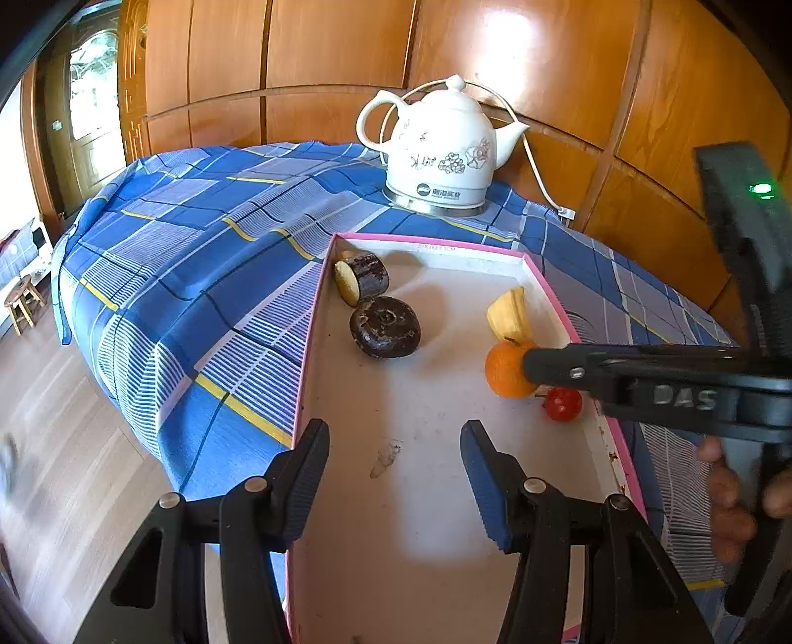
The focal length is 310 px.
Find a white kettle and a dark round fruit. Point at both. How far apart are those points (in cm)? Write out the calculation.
White kettle: pixel (444, 150), depth ≈ 31.1 cm
Dark round fruit: pixel (383, 325), depth ≈ 19.1 cm
Gap in the image plane ≈ 23.3 cm
Depth gap = 31.1 - 19.1 = 12.0 cm
Total distance = √(gap in the image plane² + depth gap²) = √(23.3² + 12.0²) = 26.2 cm
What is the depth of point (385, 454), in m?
0.159
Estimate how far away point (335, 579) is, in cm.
11.0
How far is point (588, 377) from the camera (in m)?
0.110
